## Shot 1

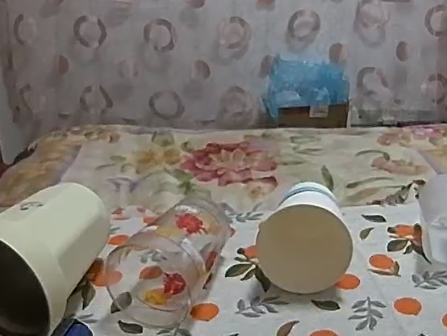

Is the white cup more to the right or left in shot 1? Right
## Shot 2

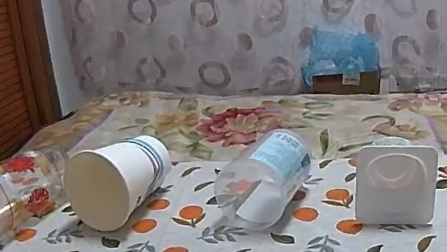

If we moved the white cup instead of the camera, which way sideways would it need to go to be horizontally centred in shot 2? Right
